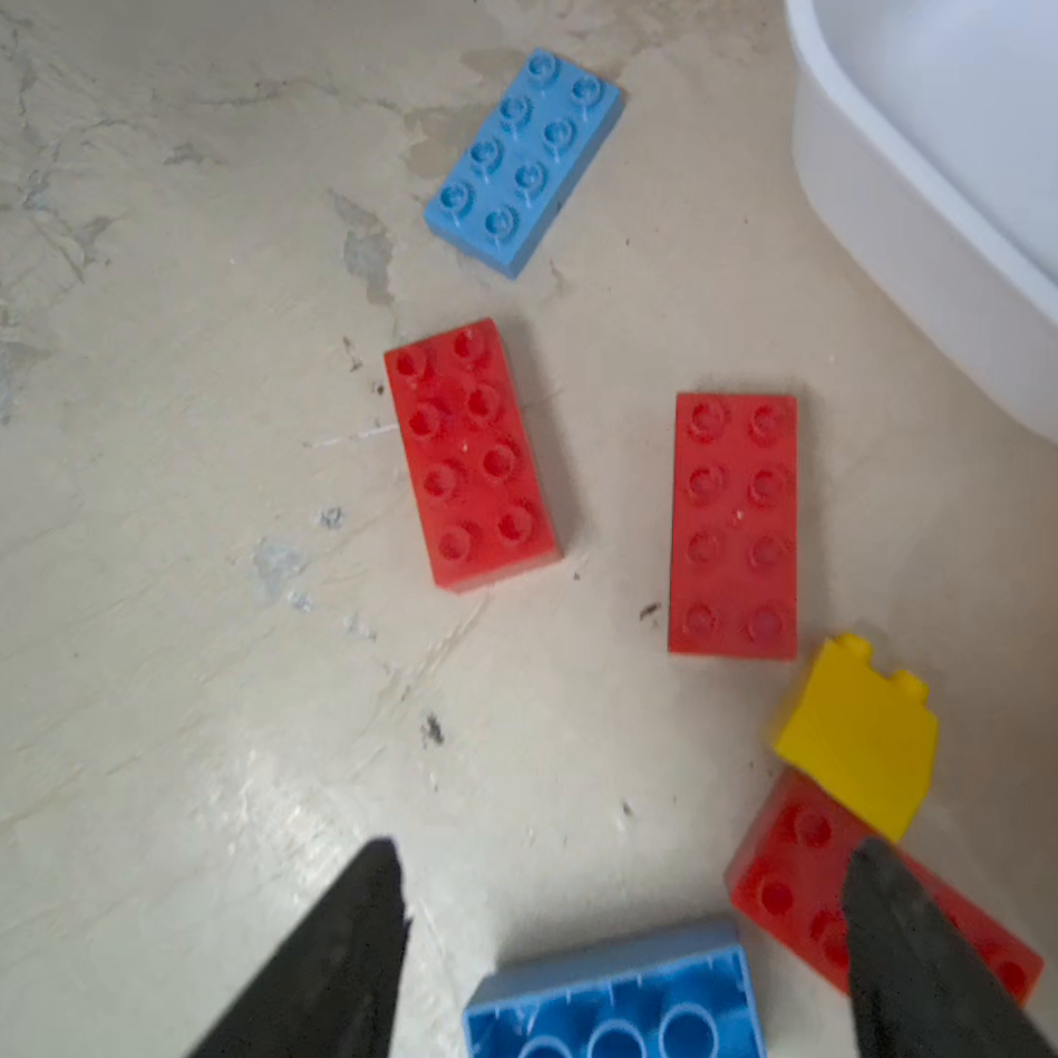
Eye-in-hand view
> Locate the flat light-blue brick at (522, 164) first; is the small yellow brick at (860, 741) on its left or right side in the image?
right
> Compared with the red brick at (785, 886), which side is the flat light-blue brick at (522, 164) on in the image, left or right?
left
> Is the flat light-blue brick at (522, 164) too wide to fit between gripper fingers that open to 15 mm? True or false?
true
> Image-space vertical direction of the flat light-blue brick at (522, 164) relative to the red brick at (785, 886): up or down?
up
